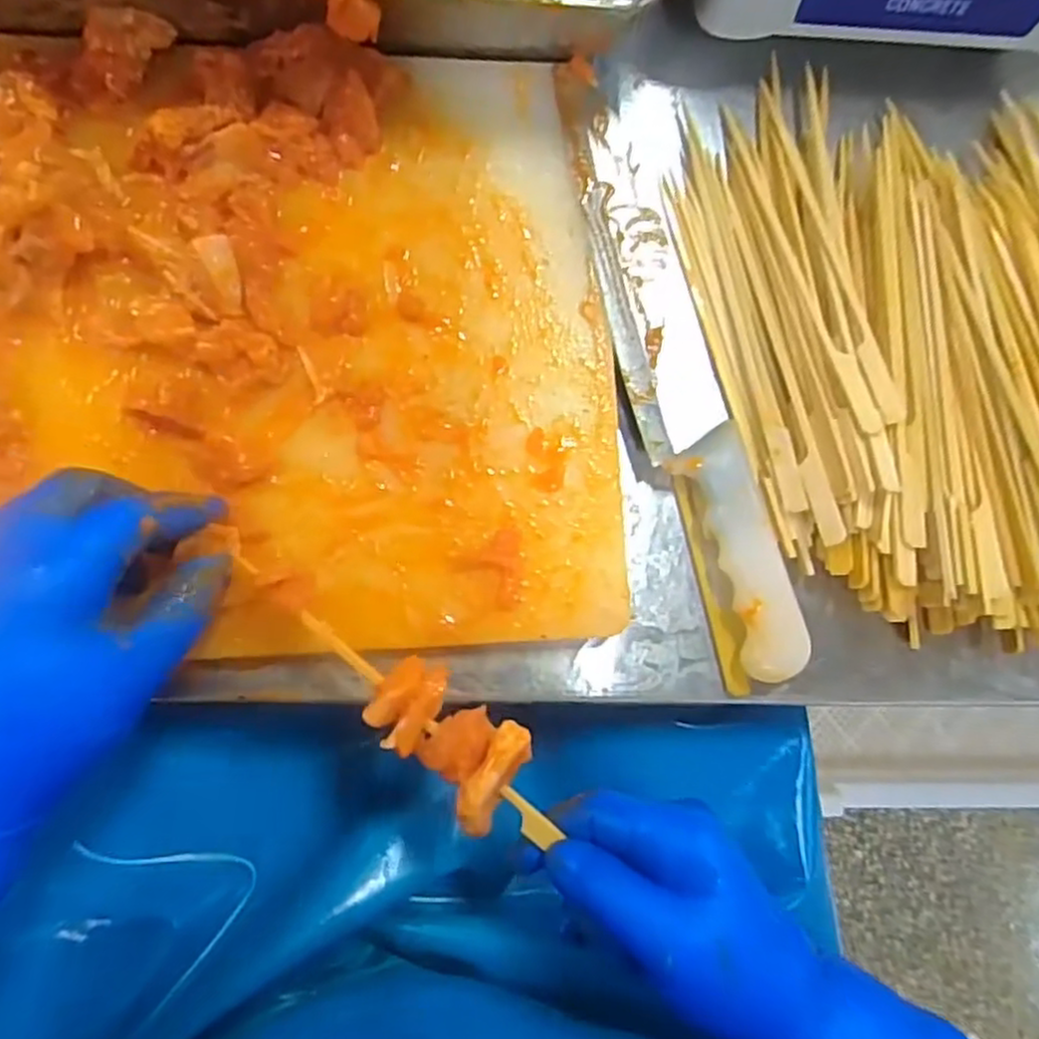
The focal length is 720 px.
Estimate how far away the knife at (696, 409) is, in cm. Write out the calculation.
Edges: (598, 131), (771, 686)
Physical size across the view: about 28.1 cm
Apparent size = sqrt((771 - 598)^2 + (686 - 131)^2) = 581 px
Distance from the camera = focal length * physical size / apparent size = 720 * 28.1 / 581 = 34.8 cm
